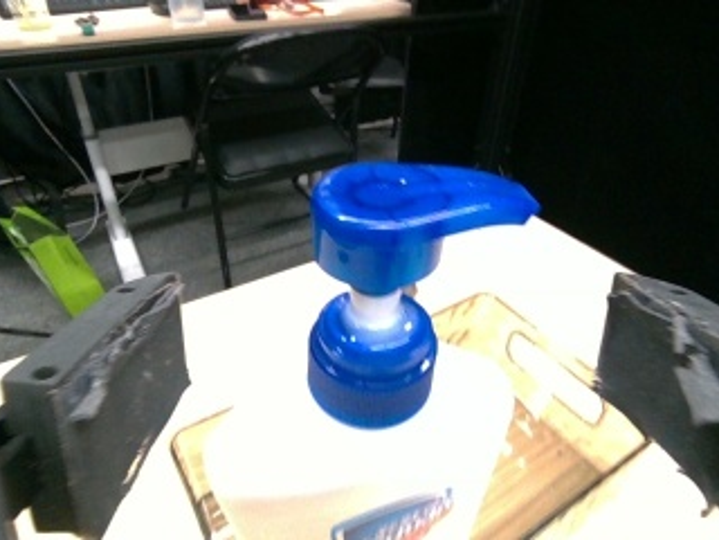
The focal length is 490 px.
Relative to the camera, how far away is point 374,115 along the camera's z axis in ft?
7.48

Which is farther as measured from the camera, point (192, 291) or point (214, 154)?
point (192, 291)

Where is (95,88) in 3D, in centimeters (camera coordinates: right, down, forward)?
(-92.6, -63.5, 168.3)

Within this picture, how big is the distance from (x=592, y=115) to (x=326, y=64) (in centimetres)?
68.7

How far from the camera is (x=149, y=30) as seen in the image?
100.9 centimetres

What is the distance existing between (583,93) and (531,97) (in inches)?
6.43

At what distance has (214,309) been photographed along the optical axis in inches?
19.17

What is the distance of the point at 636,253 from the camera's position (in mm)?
1254

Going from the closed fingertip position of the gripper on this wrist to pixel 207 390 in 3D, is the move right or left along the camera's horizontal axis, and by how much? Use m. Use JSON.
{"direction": "left", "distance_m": 0.134}

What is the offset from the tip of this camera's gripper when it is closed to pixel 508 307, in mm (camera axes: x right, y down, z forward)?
(108, 21, 264)

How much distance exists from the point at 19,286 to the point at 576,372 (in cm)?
165.0

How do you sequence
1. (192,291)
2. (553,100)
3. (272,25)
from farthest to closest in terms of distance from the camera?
(192,291) → (553,100) → (272,25)

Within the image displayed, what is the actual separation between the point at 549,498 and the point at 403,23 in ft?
3.56

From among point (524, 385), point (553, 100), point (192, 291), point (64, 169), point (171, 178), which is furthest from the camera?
point (171, 178)

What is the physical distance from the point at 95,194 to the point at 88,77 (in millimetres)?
428

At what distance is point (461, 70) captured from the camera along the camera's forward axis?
136.9cm

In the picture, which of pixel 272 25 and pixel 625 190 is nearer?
pixel 272 25

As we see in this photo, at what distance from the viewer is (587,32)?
3.908 ft

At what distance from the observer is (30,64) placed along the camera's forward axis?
2.686 feet

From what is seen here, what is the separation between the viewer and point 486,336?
406mm

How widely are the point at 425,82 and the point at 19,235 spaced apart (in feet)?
3.76

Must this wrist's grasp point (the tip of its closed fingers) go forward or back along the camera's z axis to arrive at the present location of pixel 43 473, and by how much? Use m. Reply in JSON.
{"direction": "back", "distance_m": 0.050}

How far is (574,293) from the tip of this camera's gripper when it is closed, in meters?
0.47

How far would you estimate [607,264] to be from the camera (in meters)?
0.57

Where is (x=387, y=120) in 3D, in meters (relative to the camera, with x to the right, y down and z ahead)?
(0.137, -0.735, 2.401)

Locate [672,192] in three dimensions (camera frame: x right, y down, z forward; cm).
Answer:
(72.2, -17.9, 113.0)

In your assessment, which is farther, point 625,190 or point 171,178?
point 171,178
